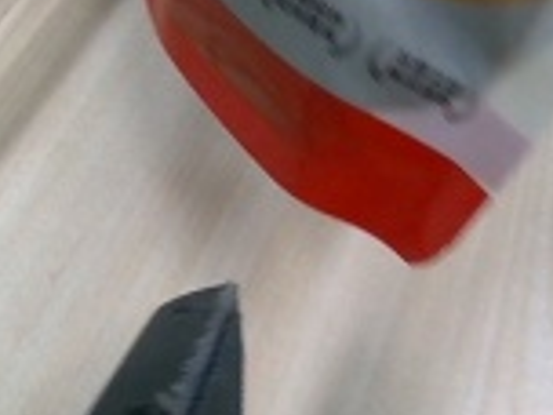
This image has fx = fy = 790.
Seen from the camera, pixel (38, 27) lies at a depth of 18.7 cm.
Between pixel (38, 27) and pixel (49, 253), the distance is 5.7 cm.
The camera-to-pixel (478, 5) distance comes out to 9.9 cm.
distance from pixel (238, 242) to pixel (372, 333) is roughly 3.3 cm
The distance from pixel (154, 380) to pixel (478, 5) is 6.0 cm.
